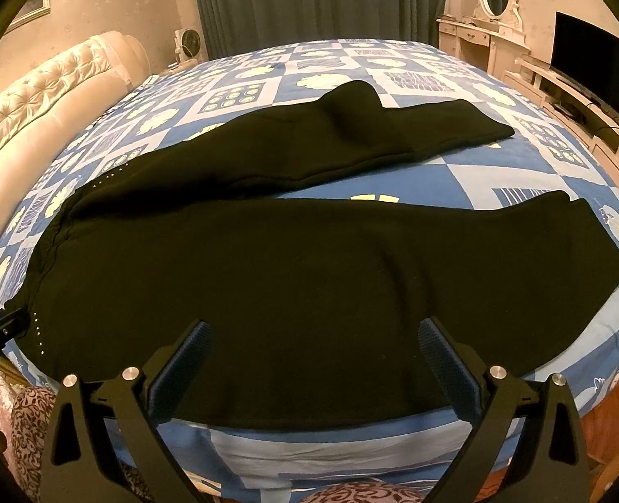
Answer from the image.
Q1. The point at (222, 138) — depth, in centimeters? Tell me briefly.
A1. The camera is 27.1 centimetres from the point at (222, 138).

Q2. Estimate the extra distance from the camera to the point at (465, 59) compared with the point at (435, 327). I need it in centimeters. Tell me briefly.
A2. It's 150.5 centimetres farther away.

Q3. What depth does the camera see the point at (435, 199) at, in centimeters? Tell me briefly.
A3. That's 23.7 centimetres.

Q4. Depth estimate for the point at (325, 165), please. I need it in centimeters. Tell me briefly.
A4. Close to 26.9 centimetres.

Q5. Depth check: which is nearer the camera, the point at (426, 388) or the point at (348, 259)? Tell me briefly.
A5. The point at (426, 388) is nearer.

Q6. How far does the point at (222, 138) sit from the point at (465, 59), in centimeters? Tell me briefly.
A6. Around 277.4 centimetres.

